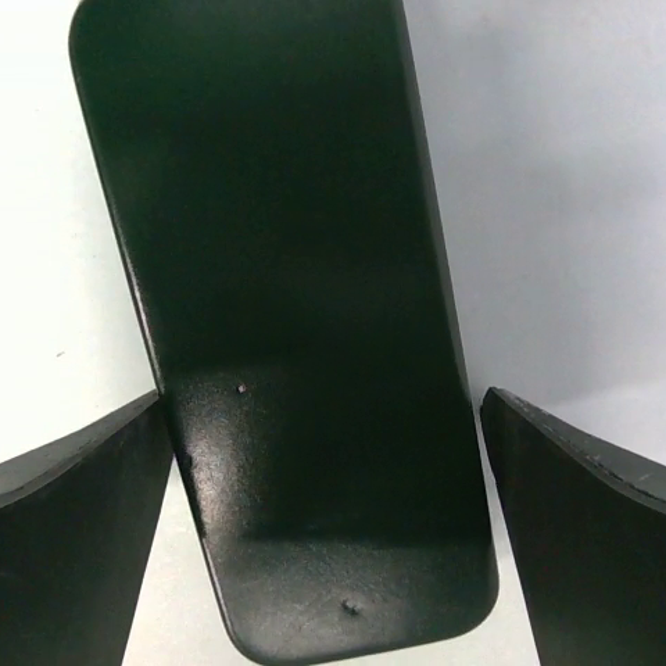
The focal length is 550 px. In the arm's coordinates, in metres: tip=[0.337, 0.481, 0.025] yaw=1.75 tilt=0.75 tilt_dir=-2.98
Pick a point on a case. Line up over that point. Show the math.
Case: pixel (285, 319)
Spot straight below the gripper: (328, 398)
Gap right in the image ≈ -0.009 m
Gap up in the image ≈ 0.024 m
Image right, in the arm's axes = (cos(yaw), sin(yaw)) = (cos(1.75), sin(1.75)) = (-0.178, 0.984)
Image up, in the arm's axes = (-sin(yaw), cos(yaw)) = (-0.984, -0.178)
Move = gap right × image right + gap up × image up = -0.009 × (-0.178, 0.984) + 0.024 × (-0.984, -0.178) = (-0.022, -0.013) m
New position = tip + move = (0.337, 0.481) + (-0.022, -0.013) = (0.315, 0.468) m
Length of the move = √((-0.022)² + (-0.013)²) = 0.026 m
Lined up to begin with (within 0.02 m)? 0.026 ≥ 0.02, so no
